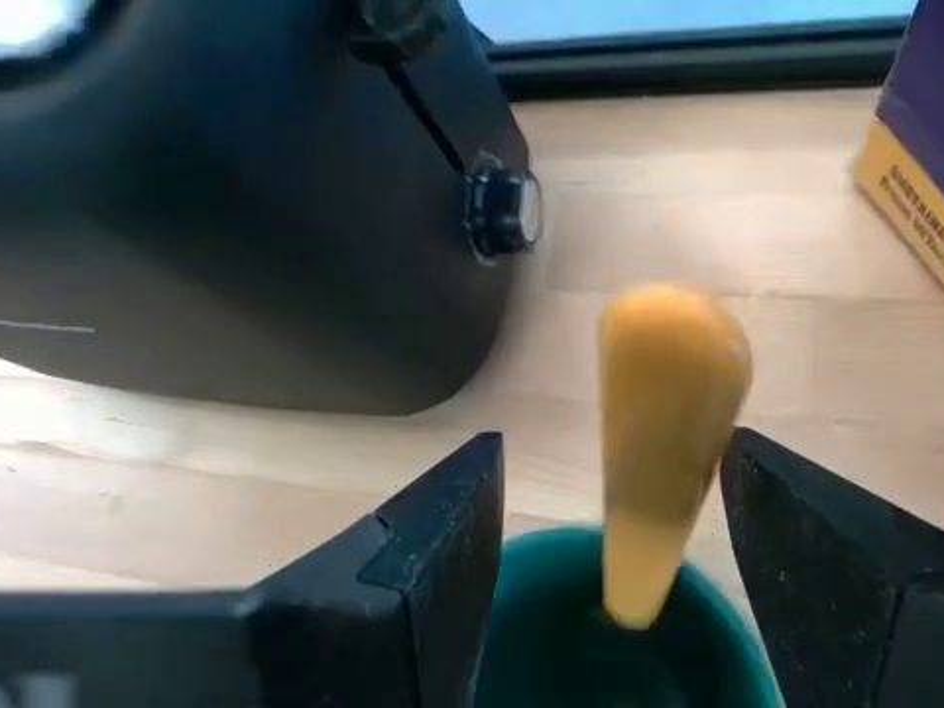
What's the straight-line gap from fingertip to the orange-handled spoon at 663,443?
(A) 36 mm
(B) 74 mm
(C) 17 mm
C
